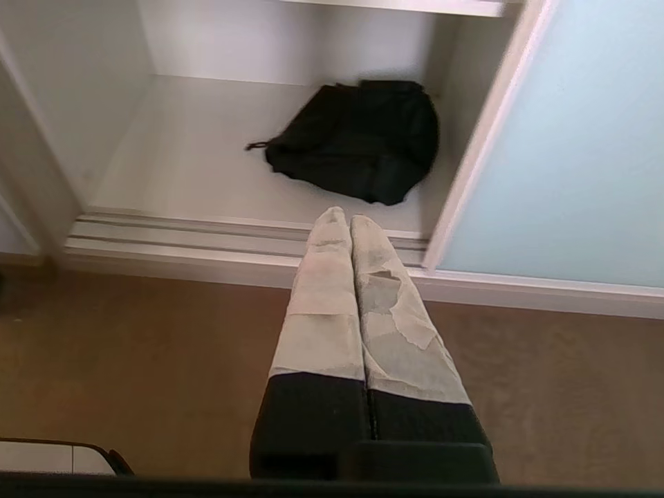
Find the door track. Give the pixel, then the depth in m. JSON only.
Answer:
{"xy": [192, 231], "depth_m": 0.848}

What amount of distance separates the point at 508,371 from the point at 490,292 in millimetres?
146

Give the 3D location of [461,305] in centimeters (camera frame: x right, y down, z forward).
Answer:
(25.0, 11.1, 89.0)

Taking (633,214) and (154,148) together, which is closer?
(633,214)

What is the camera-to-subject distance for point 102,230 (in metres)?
0.831

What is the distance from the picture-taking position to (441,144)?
1010 millimetres

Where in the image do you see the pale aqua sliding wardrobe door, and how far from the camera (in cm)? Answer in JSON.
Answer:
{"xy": [607, 153], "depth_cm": 62.0}

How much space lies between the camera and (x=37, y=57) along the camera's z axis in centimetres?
66.5

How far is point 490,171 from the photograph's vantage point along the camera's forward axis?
0.648 metres

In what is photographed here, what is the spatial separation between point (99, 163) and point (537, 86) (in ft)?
2.633

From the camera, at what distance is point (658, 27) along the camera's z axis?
48.5 centimetres

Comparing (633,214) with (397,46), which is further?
(397,46)

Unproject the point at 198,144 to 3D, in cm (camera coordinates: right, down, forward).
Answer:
(-30.5, -23.6, 99.0)

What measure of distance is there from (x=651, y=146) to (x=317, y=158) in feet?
1.726

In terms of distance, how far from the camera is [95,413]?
0.698 m

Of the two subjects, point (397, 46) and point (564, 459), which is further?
point (397, 46)

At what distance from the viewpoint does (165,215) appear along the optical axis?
861 mm

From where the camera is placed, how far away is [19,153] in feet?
2.201

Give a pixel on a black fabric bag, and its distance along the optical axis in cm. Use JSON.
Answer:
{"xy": [362, 137], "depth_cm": 90.5}

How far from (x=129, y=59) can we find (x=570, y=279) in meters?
1.026
